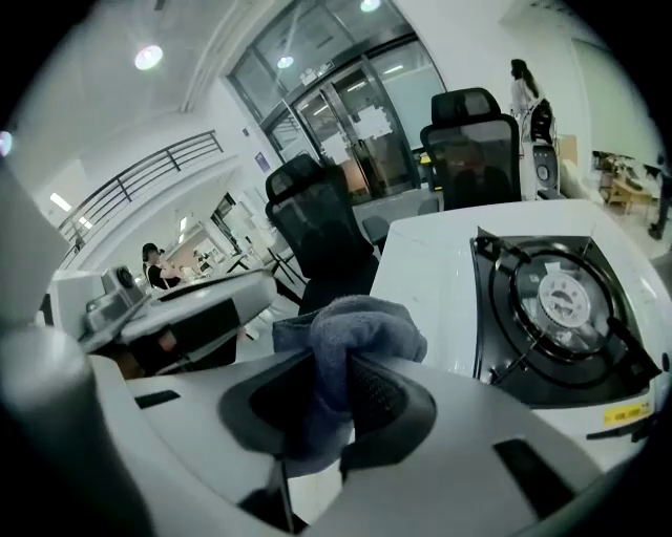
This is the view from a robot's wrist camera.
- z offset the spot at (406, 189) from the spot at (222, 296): 100.6 in.
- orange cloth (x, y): Not in frame.
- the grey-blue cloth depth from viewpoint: 3.8 in.
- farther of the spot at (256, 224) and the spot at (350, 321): The spot at (256, 224).
